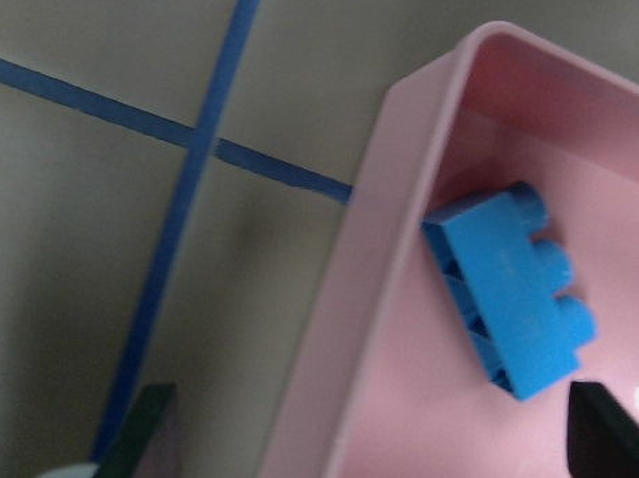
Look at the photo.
How far across, left or right, is the blue block from the jaws? right by 7.0 centimetres
Along the gripper's pointing direction, would the blue block lie beyond a 30 centimetres advance? nope
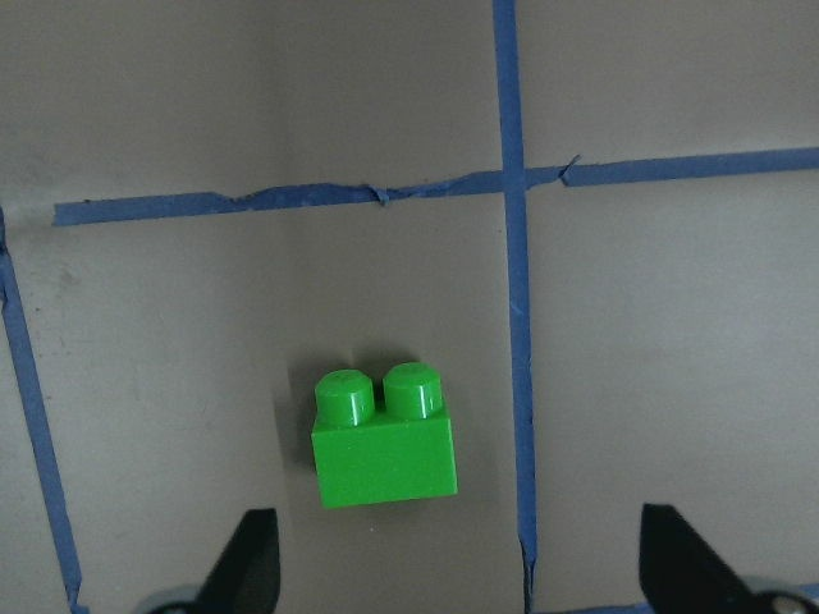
How far across, left or right, is the green block from the jaws? left by 2.4 centimetres
Along the gripper's pointing direction, would the green block lie beyond a 23 centimetres advance? nope
